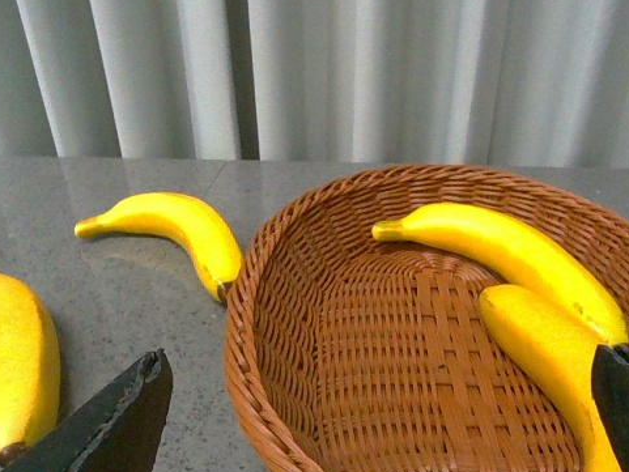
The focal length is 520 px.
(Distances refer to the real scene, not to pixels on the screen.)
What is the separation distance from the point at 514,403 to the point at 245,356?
0.154 metres

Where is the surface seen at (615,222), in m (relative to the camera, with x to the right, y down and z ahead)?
(0.205, -0.009, 0.348)

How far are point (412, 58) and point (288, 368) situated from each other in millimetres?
445

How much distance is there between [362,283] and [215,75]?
1.121ft

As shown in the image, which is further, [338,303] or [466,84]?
[466,84]

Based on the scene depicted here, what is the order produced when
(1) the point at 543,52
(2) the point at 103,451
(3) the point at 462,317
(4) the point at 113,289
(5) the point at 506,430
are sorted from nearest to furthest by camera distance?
(2) the point at 103,451 → (5) the point at 506,430 → (3) the point at 462,317 → (4) the point at 113,289 → (1) the point at 543,52

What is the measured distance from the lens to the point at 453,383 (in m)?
0.296

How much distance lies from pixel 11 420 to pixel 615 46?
0.657m

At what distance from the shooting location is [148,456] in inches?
3.51

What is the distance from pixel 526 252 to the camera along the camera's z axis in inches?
13.87

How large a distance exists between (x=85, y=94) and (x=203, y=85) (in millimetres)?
152

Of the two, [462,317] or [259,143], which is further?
[259,143]

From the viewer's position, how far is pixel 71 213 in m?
0.515

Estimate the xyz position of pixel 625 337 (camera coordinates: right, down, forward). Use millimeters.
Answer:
(177, 58, 289)

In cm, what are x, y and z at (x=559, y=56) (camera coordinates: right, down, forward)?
(27.9, -20.4, 58.8)

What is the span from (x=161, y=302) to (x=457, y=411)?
221 mm

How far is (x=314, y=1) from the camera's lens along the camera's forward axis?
0.581 m

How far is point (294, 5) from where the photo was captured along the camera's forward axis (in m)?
0.576

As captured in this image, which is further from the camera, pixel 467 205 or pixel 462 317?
pixel 467 205

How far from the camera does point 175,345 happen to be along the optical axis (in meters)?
0.341

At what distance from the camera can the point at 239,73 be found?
2.005 ft

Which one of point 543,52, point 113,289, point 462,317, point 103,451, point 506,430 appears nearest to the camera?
point 103,451

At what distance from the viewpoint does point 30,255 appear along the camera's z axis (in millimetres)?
445
